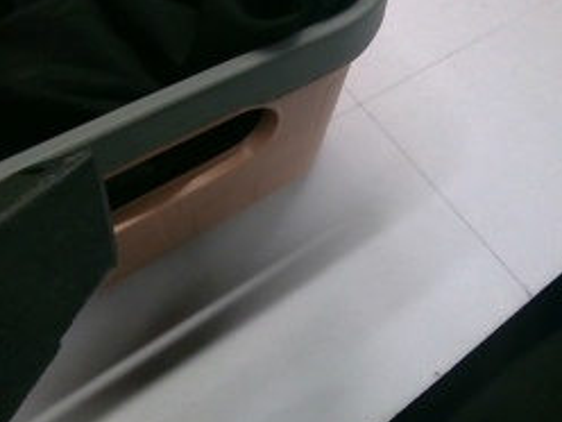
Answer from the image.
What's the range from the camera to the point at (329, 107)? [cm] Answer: Maybe 16.1cm.
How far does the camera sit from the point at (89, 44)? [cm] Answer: Maybe 12.8cm.
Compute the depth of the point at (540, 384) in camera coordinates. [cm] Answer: The camera is 17.1cm from the point at (540, 384).
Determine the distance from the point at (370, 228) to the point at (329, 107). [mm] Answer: About 54mm apart.
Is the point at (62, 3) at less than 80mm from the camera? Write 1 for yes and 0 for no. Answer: 0
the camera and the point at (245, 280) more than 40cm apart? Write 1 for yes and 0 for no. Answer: 0
